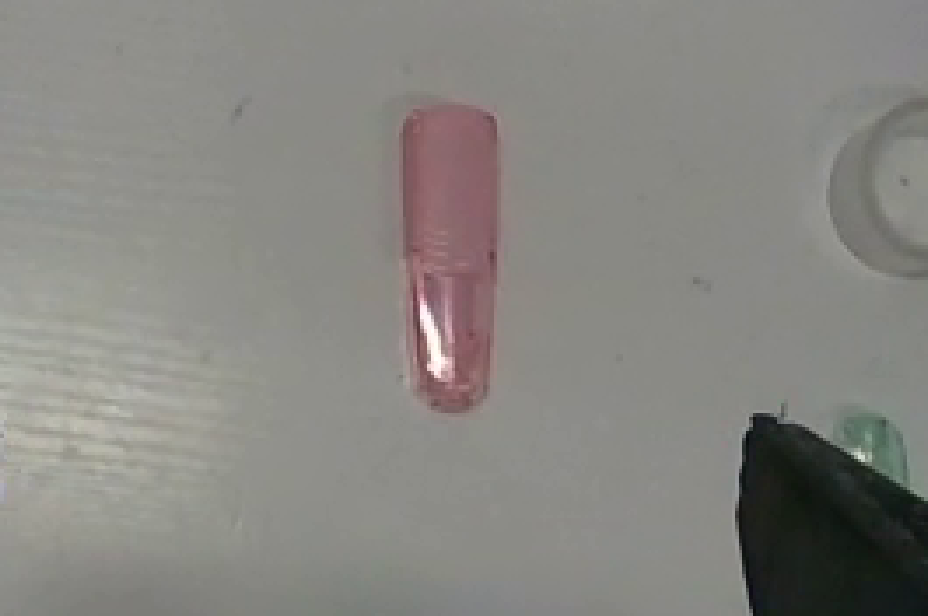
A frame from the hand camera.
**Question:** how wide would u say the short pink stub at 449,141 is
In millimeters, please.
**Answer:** Best guess: 24 mm.

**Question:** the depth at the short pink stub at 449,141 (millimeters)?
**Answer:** Close to 384 mm.

